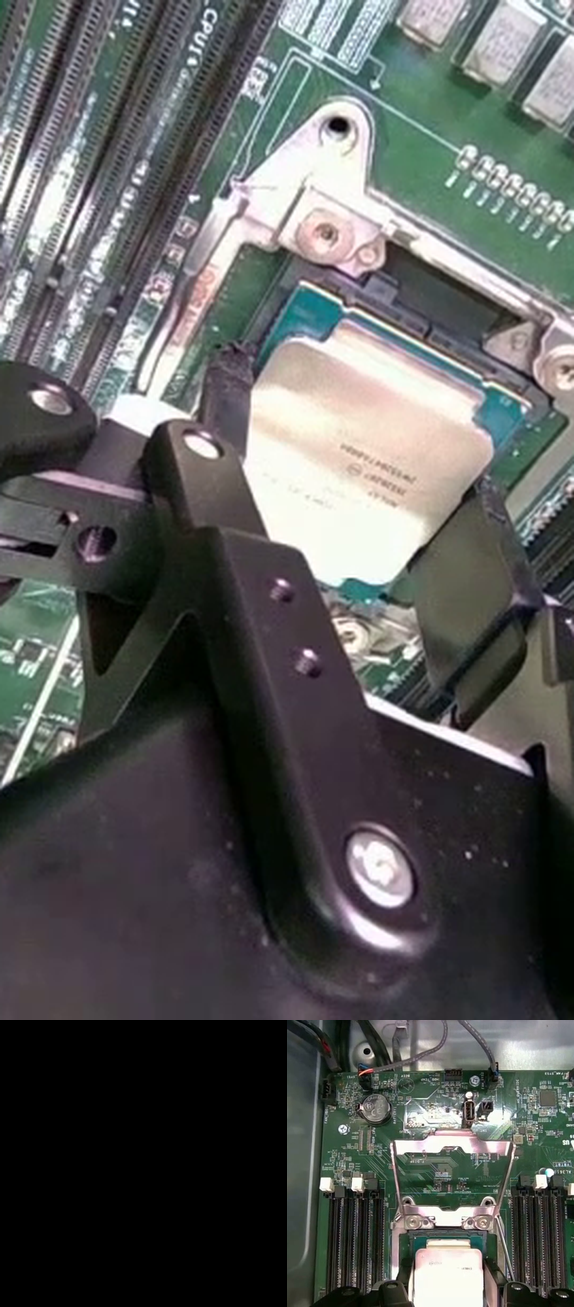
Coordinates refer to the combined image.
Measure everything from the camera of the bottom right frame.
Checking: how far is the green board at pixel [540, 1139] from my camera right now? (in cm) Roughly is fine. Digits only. 17
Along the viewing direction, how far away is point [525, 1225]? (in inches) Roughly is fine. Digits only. 6
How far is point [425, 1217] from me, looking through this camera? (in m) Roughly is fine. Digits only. 0.16
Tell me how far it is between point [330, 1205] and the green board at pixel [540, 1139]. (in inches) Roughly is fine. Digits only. 6
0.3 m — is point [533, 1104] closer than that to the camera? Yes.
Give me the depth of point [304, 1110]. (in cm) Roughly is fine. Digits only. 16
